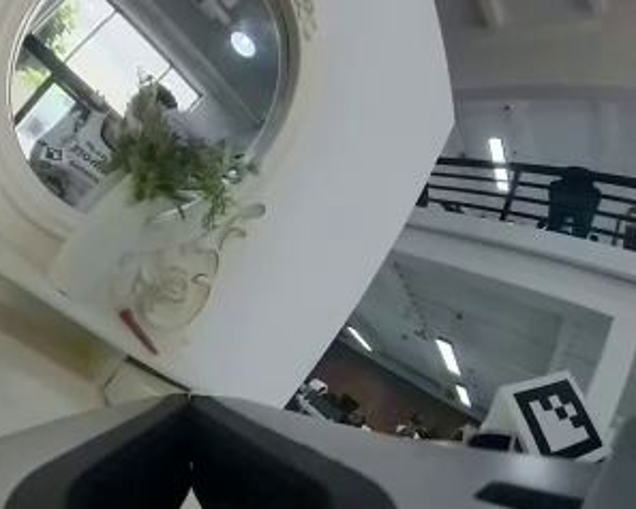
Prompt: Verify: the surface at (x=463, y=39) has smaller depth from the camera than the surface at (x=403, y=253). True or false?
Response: False.

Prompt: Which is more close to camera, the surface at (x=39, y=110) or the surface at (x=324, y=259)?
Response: The surface at (x=39, y=110).

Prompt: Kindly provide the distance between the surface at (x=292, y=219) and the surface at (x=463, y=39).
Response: About 466.3 centimeters.

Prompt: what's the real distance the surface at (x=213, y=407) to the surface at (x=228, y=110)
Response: About 58.1 centimeters.

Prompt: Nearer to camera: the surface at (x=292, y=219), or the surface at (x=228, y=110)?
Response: The surface at (x=228, y=110).

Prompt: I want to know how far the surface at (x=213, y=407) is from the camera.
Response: About 9.2 centimeters.

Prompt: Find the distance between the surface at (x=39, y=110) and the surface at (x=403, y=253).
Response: About 302.6 centimeters.

